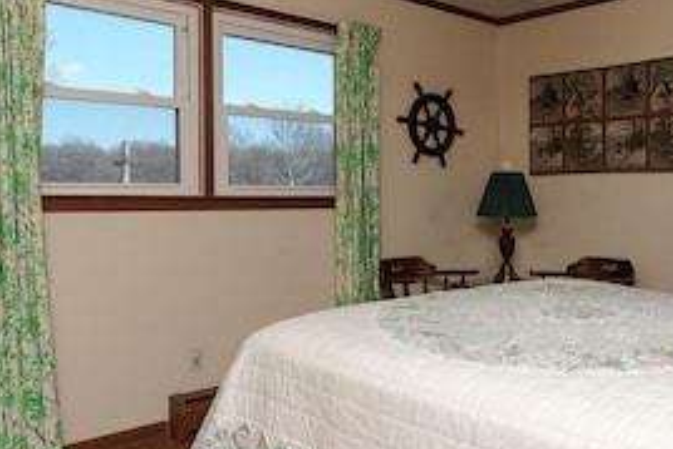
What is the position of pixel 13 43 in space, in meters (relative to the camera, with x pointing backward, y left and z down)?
(-3.16, 1.28, -0.74)

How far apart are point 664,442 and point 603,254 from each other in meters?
3.44

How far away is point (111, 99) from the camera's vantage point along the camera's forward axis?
11.6ft

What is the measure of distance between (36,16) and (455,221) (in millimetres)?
2778

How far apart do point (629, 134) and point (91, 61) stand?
304cm

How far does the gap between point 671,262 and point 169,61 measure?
303 cm

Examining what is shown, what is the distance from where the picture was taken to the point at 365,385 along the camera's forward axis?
1.73 meters

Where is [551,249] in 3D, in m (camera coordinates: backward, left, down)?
(-4.77, -1.52, 0.18)

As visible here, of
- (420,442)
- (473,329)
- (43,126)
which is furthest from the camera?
(43,126)

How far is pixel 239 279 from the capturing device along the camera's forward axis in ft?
12.8

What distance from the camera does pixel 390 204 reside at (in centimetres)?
448

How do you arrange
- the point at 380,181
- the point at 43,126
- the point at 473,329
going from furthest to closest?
1. the point at 380,181
2. the point at 43,126
3. the point at 473,329

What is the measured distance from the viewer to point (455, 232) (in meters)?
4.85

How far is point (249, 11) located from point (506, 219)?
7.16 ft

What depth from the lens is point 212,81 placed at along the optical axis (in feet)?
12.4

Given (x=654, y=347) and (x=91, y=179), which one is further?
(x=91, y=179)

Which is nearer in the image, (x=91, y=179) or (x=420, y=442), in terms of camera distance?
(x=420, y=442)

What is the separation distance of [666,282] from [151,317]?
2.90 metres

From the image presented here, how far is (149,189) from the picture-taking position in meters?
3.65

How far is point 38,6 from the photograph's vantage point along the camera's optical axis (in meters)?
3.20

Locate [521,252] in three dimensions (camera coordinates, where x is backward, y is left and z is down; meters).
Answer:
(-5.01, -1.37, 0.20)

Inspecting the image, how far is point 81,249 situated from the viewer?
343 cm

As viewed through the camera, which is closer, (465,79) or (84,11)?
(84,11)
